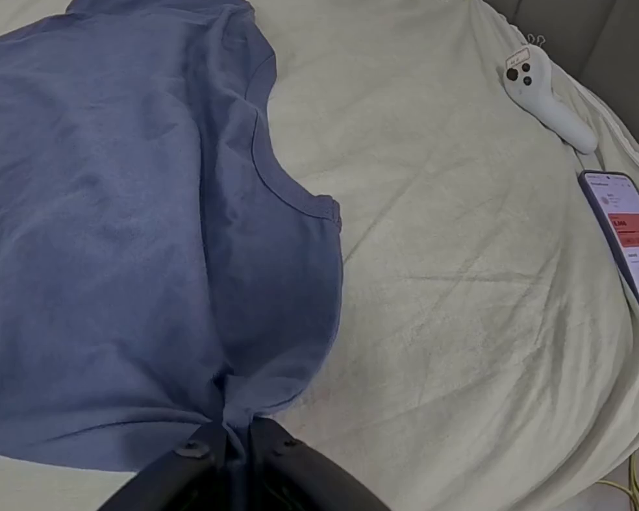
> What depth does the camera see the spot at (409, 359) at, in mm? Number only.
180
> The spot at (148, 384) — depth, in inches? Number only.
5.8
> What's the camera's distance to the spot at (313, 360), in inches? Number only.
6.5
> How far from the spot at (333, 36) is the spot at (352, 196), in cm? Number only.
22.5
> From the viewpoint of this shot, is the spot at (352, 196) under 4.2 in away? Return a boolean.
False
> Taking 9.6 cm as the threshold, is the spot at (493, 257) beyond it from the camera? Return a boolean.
True
